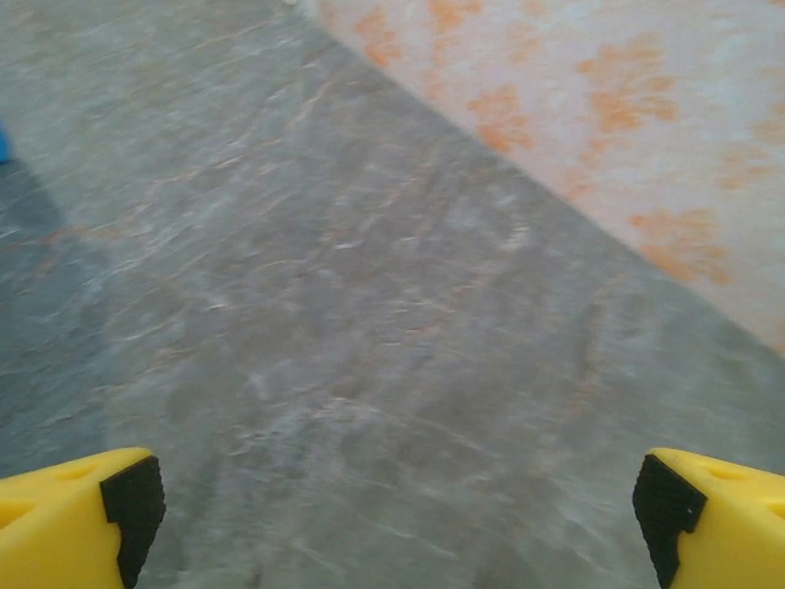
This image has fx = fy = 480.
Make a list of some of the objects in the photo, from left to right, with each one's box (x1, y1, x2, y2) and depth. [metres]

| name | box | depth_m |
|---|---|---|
| blue object | [0, 126, 12, 164] | 0.229 |
| orange floral white cloth | [310, 0, 785, 353] | 0.244 |

